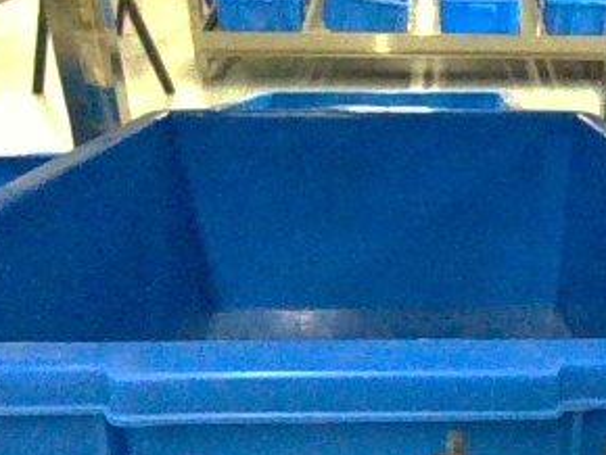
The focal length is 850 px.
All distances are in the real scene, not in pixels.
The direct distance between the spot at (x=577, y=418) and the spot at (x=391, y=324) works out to 46 centimeters.
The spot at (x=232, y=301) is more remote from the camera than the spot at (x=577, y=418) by 50 centimeters.
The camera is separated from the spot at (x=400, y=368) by 22 centimeters.
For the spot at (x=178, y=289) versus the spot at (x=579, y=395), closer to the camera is the spot at (x=579, y=395).
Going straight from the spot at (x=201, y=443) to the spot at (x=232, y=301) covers 49 centimeters.
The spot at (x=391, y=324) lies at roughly 68 centimeters from the camera.
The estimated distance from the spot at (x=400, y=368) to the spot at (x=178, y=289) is 47 centimeters.
